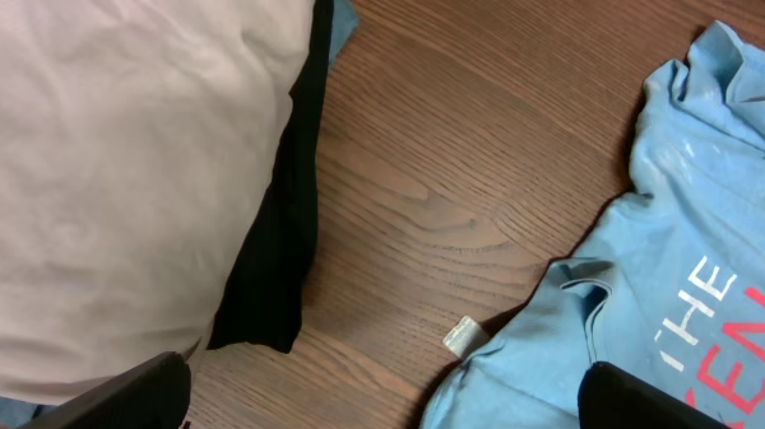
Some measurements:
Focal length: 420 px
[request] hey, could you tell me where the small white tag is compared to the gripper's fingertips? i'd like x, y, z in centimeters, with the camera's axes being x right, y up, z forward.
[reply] (5.7, -4.3, 19.8)
